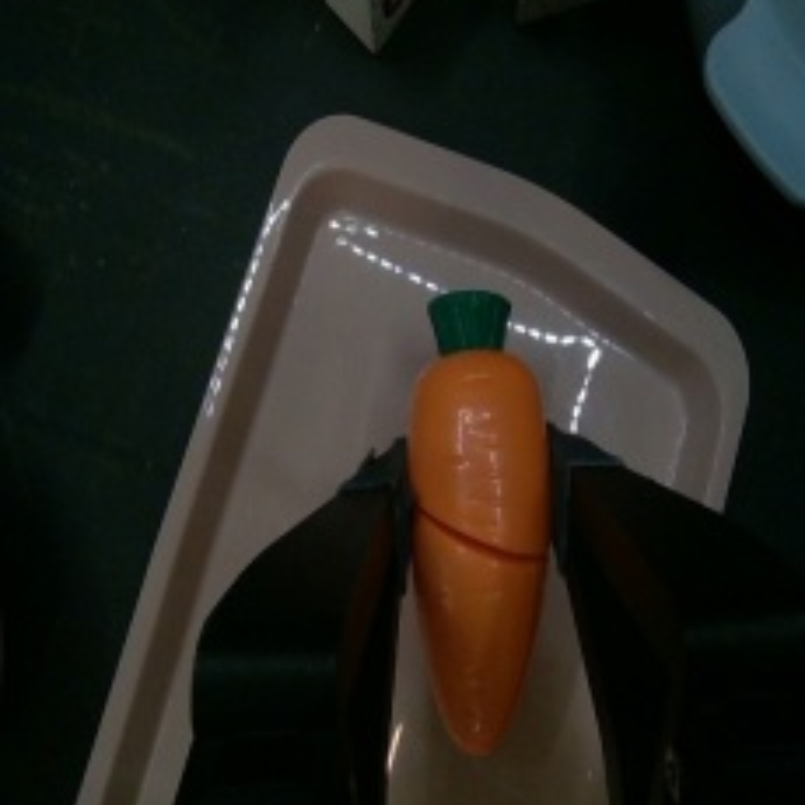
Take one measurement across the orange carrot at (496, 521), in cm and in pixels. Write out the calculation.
Actual size ≈ 3.0 cm
Edges: (415, 526), (548, 519)
Size in pixels = √((548 − 415)² + (526 − 519)²) = 133 px
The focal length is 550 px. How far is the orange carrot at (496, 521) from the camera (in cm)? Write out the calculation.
Depth = focal length × actual size ÷ size in pixels = 550 × 3.0 ÷ 133 = 12.4 cm
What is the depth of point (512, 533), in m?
0.119
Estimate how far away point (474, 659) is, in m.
0.118
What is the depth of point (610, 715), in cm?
10.4
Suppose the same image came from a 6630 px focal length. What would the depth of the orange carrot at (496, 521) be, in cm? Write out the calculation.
Depth = focal length × actual size ÷ size in pixels = 6630 × 3.0 ÷ 133 = 149.5 cm
